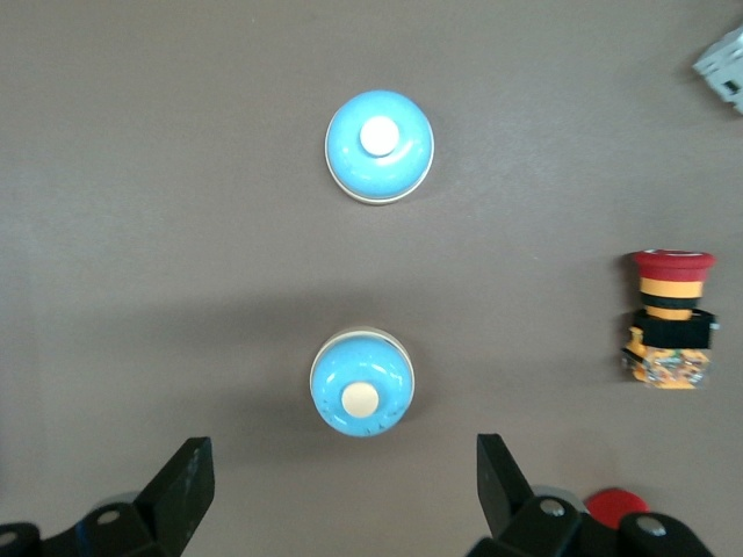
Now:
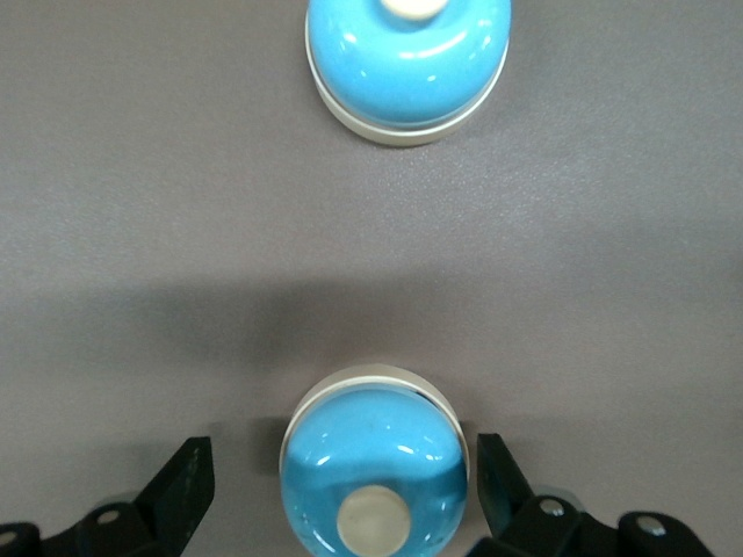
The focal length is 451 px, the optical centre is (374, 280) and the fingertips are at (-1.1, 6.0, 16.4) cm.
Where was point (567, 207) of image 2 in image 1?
[470, 238]
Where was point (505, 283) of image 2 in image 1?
[437, 281]
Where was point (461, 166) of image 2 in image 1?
[410, 215]
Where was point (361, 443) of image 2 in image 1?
[353, 364]
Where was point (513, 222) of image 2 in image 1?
[440, 246]
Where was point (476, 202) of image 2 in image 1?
[419, 235]
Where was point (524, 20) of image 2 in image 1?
[442, 136]
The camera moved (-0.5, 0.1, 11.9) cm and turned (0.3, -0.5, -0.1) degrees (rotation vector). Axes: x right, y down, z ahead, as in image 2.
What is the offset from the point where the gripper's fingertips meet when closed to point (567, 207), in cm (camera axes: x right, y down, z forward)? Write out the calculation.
Same point in image 1: (470, 238)
Lens distortion: small
Without the rotation = (470, 238) rotated by (-0.3, 0.5, 0.1) degrees = (474, 240)
Shift in x = 474 - 567 = -93 px
Pixels from centre = 474 - 374 = 100 px
Depth = (focal length * move right - pixels from centre * move ahead) / shift = (451 * (-0.5) - 100 * 11.9) / (-93) = (-225.5 - 1190) / (-93) = -1415.5 / (-93) = 15.2 cm
Right of the camera = (x - centre x) * depth / focal length = (567 - 374) * 15.2 / 451 = 6.5 cm
Down from the camera = (y - centre y) * depth / focal length = (207 - 280) * 15.2 / 451 = -2.5 cm
From the fingertips = (right, down, depth) - fingertips = (6.5, -2.5, 15.2) - (-1.1, 6.0, 16.4) = (7.6, -8.5, -1.2) cm
Between the fingers? no
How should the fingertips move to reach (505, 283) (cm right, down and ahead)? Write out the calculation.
Same point in image 1: (437, 281)
Lens distortion: small
Without the rotation = (437, 281) rotated by (-0.3, 0.5, 0.1) degrees = (441, 283)
Shift in x = 441 - 505 = -64 px
Pixels from centre = 441 - 374 = 67 px
Depth = (focal length * move right - pixels from centre * move ahead) / shift = (451 * (-0.5) - 67 * 11.9) / (-64) = (-225.5 - 797.3) / (-64) = -1022.8 / (-64) = 16.0 cm
Right of the camera = (x - centre x) * depth / focal length = (505 - 374) * 16.0 / 451 = 4.6 cm
Down from the camera = (y - centre y) * depth / focal length = (283 - 280) * 16.0 / 451 = 0.1 cm
From the fingertips = (right, down, depth) - fingertips = (4.6, 0.1, 16.0) - (-1.1, 6.0, 16.4) = (5.7, -5.9, -0.4) cm
Between the fingers? no
